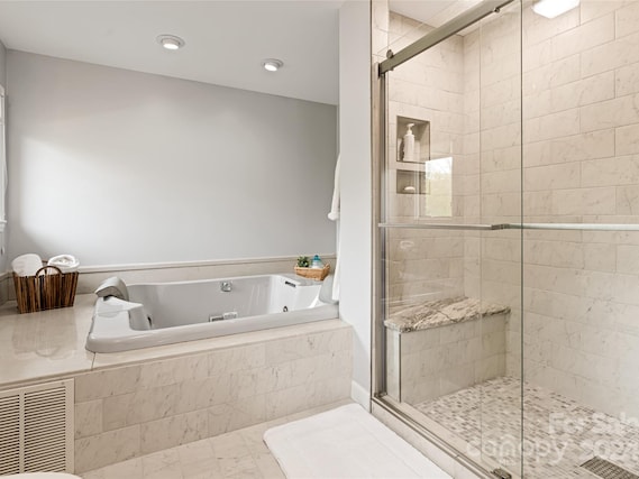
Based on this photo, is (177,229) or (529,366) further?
(177,229)

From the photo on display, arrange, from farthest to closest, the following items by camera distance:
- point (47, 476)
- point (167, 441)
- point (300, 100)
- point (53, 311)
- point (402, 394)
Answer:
point (300, 100)
point (53, 311)
point (402, 394)
point (167, 441)
point (47, 476)

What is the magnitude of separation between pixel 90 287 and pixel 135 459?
171 centimetres

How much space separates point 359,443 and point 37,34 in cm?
316

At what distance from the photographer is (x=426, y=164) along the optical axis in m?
1.87

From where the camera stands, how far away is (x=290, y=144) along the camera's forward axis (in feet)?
11.7

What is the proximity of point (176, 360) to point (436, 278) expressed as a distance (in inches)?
53.3

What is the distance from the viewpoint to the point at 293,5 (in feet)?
6.66

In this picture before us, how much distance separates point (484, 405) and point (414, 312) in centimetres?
53

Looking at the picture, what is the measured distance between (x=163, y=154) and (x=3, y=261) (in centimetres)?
139

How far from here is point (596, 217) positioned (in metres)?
1.85

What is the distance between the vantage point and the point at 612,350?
73.7 inches

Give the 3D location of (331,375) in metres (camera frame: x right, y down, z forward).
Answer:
(0.07, 0.75, 1.96)

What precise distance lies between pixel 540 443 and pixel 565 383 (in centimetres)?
48

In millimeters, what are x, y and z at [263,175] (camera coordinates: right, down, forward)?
(-554, -626, 3423)

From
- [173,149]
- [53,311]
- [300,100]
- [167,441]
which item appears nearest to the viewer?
[167,441]

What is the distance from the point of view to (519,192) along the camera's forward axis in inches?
64.8

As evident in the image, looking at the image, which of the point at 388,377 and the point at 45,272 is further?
the point at 45,272

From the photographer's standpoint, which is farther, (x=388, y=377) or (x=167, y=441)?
(x=388, y=377)

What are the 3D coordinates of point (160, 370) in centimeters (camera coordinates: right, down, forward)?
(-70, 58, 152)

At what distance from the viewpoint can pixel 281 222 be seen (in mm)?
3526

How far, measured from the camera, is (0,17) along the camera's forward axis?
2.08m

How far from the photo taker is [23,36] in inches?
90.2
